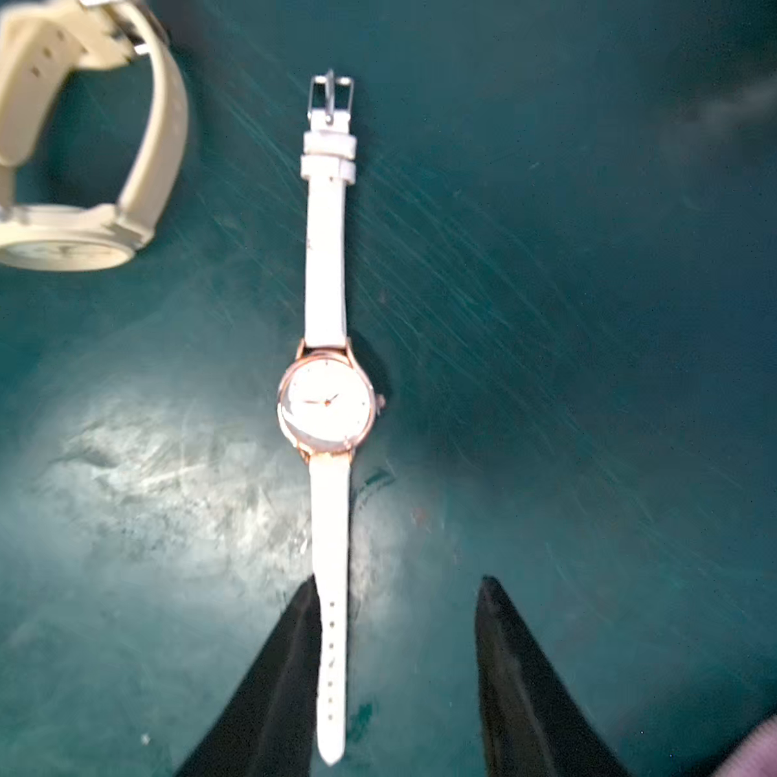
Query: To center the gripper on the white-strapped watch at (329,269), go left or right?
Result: left
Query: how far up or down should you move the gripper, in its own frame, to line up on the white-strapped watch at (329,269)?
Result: up: 0.055 meters
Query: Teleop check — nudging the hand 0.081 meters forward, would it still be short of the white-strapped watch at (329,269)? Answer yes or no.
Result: no
